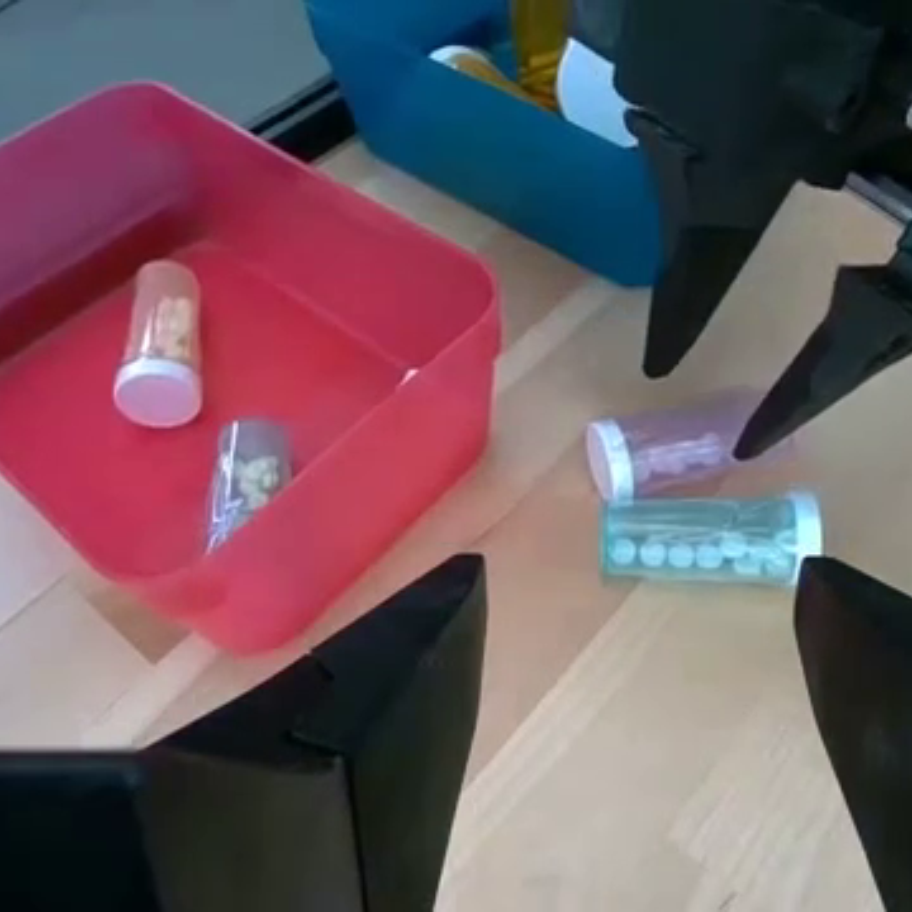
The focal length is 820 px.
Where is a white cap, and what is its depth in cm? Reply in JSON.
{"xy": [158, 396], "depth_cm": 27.5}
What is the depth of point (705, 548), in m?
0.242
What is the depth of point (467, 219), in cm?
35.2
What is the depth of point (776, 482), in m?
0.273
